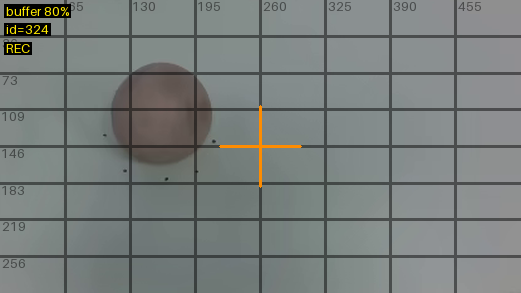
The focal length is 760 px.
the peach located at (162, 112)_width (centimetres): 6
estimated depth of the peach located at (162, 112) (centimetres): 47
